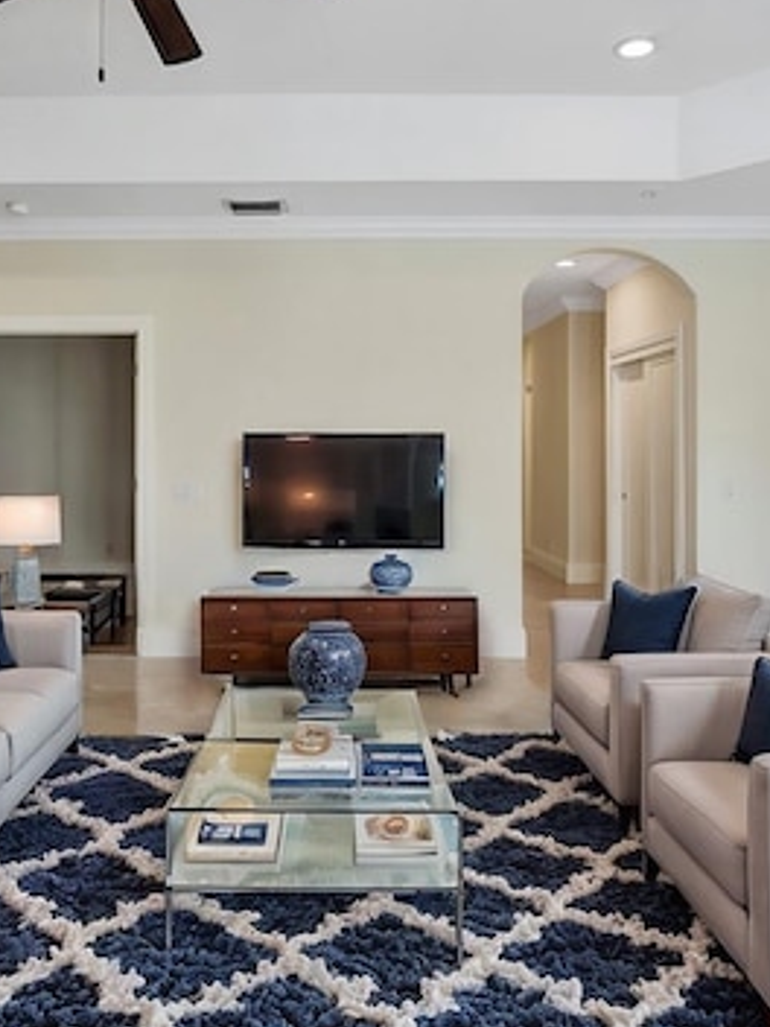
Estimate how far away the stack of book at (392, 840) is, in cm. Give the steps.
Edges: (354, 837), (439, 835)
True size ≈ 23.4 cm
Size in pixels = √((439 − 354)² + (837 − 835)²) = 85 px
Focal length ≈ 890 px
Depth = focal length × true size ÷ size in pixels = 890 × 23.4 ÷ 85 = 245.0 cm
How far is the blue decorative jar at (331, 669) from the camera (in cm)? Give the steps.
Edges: (326, 620), (326, 719)
True size ≈ 34.8 cm
Size in pixels = 719 − 620 = 99 px
Depth = focal length × true size ÷ size in pixels = 890 × 34.8 ÷ 99 = 312.8 cm
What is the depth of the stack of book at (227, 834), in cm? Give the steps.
Edges: (185, 838), (280, 838)
True size ≈ 26.1 cm
Size in pixels = 280 − 185 = 95 px
Depth = focal length × true size ÷ size in pixels = 890 × 26.1 ÷ 95 = 244.5 cm
